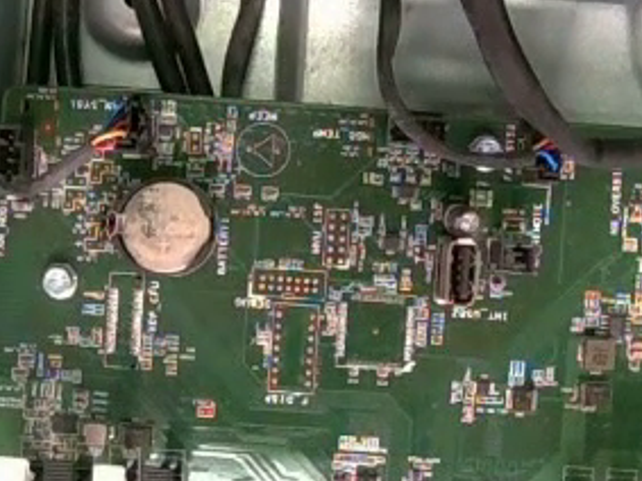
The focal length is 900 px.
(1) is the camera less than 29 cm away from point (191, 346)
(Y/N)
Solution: Y
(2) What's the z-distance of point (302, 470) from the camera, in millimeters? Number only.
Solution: 206
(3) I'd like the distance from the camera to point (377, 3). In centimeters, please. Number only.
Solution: 21.8
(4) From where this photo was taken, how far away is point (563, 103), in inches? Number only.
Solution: 8.6
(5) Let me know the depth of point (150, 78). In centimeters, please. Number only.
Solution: 22.1
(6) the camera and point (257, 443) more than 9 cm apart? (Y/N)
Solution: Y
